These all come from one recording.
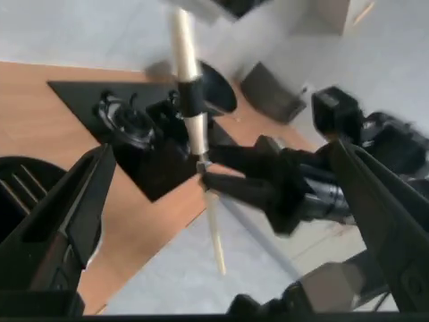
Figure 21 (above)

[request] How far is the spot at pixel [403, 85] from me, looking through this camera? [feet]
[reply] 5.0 feet
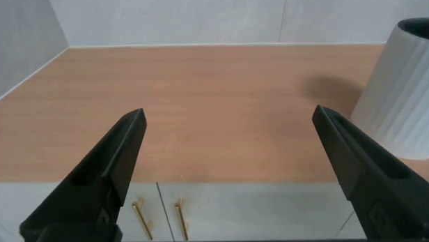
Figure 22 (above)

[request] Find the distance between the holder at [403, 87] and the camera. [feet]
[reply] 1.1 feet
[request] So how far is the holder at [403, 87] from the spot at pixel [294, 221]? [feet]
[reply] 1.1 feet
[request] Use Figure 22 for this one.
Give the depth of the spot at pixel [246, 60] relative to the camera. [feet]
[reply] 2.4 feet
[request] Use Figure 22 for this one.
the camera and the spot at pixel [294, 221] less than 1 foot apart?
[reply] No
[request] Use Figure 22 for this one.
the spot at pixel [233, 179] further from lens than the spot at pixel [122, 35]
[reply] No
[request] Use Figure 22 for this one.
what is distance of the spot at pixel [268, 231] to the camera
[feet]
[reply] 1.7 feet
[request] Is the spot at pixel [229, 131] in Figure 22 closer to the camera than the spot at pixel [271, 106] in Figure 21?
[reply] Yes
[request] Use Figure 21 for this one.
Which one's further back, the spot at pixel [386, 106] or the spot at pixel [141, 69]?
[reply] The spot at pixel [386, 106]
